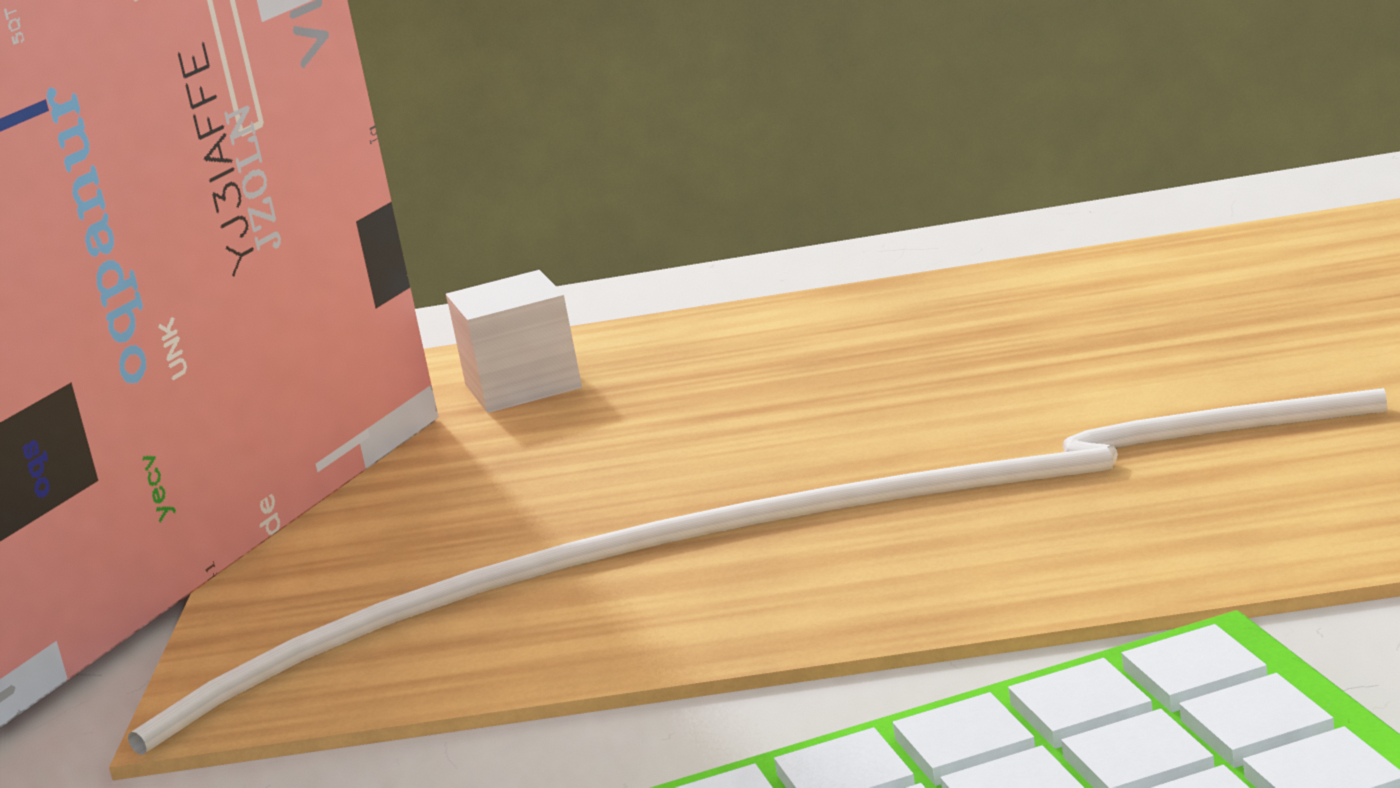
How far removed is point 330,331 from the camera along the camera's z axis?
1.741 ft

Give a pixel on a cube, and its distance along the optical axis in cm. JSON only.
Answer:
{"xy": [514, 340], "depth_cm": 56.2}

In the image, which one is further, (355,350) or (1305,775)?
(355,350)

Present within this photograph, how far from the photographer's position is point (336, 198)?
531 mm

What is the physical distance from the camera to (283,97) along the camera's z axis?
20.25 inches

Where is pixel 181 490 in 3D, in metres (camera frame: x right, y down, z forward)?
(-0.104, 0.019, 0.492)

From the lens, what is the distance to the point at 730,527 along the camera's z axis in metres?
0.48

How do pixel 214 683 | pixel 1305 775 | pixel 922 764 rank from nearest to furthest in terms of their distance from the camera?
pixel 1305 775 < pixel 922 764 < pixel 214 683

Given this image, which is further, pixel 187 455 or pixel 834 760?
pixel 187 455

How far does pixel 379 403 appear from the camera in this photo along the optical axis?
21.51 inches

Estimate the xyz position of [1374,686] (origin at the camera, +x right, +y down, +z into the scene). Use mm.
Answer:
(107, 46, 390)

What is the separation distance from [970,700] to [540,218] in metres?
0.66

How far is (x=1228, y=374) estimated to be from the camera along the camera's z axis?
0.51 meters

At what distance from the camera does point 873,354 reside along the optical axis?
0.56 m

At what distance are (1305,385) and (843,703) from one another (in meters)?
0.14

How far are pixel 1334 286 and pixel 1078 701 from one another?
21.5 cm

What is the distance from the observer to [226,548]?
1.653ft
